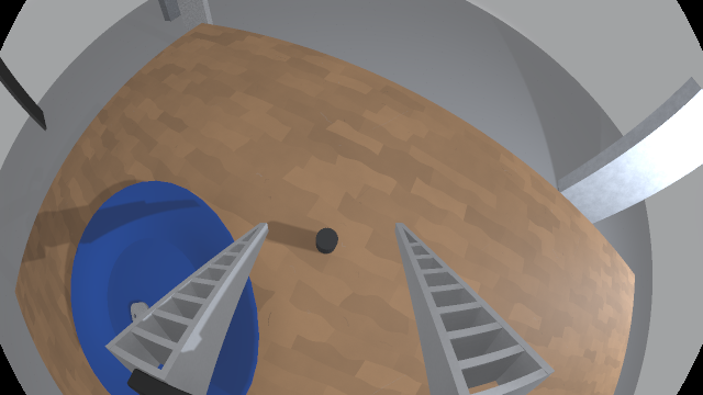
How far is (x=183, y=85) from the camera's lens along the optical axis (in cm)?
23.6

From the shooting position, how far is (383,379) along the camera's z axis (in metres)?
0.153

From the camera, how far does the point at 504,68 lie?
177.8cm

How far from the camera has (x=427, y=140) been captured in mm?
248

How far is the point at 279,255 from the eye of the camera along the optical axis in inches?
7.16

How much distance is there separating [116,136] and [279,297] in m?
0.299

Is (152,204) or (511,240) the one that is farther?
(511,240)

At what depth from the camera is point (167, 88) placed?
23.2 centimetres

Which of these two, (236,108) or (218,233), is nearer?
(218,233)

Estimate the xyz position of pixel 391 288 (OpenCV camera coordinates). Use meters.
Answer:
(0.033, 0.075, 0.185)

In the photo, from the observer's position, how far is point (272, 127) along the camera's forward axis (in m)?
0.226

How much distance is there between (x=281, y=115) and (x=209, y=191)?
4.25 inches

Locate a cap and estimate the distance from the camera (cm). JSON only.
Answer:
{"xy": [326, 240], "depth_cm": 17.0}

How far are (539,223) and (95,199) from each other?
550mm

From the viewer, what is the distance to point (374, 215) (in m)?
0.206

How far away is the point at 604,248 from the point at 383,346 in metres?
0.439

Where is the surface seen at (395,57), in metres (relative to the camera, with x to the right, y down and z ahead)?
(0.318, -1.002, 1.473)

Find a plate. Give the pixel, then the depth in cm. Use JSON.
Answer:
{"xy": [143, 269], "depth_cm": 15.0}

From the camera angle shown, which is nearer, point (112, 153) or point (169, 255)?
point (169, 255)
